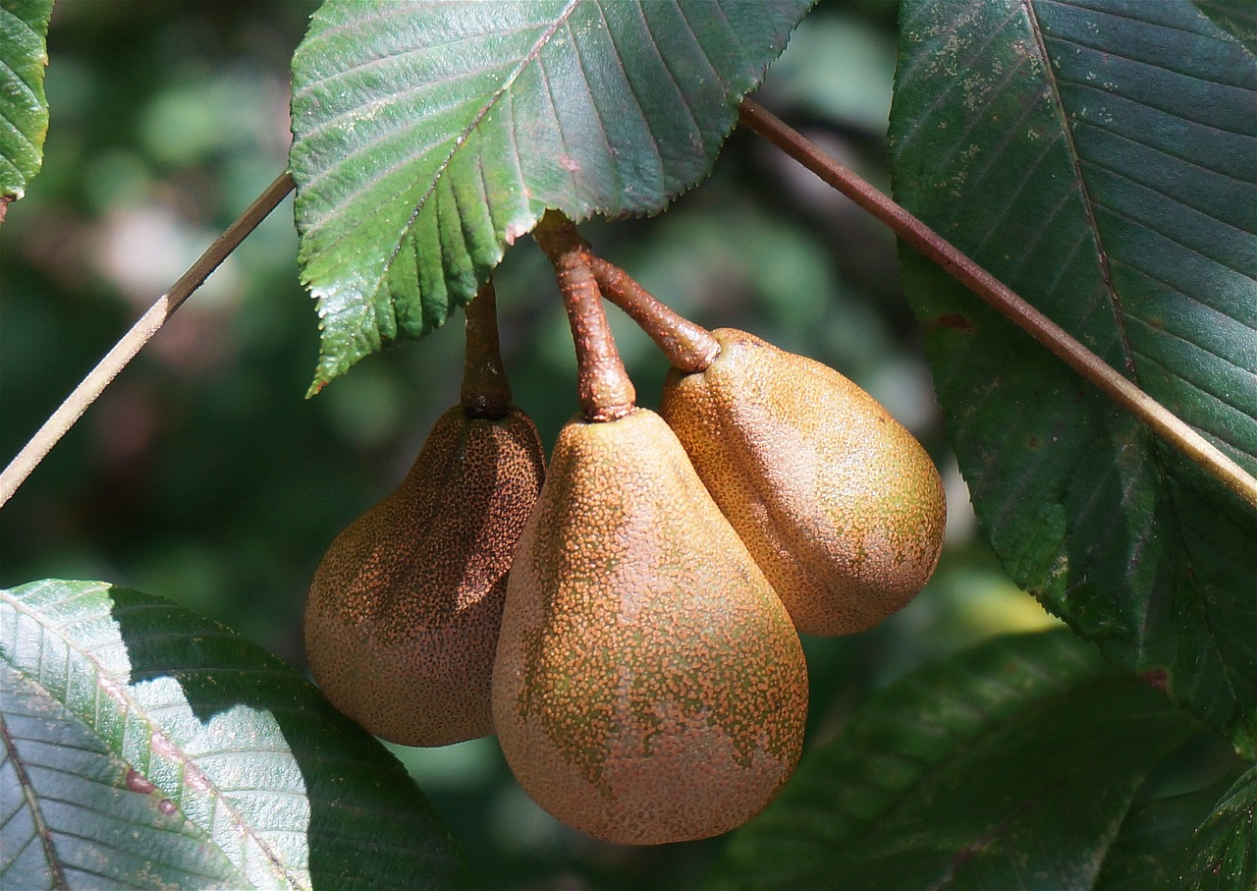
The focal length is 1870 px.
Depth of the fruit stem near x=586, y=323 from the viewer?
Close to 28.1cm.
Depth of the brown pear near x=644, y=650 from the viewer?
Close to 26.4cm.
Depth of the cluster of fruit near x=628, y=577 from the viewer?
Close to 26.8cm.
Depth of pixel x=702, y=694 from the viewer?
Close to 26.5cm.
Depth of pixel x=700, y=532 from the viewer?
Close to 27.3cm.
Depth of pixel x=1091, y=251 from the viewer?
Close to 29.9cm.
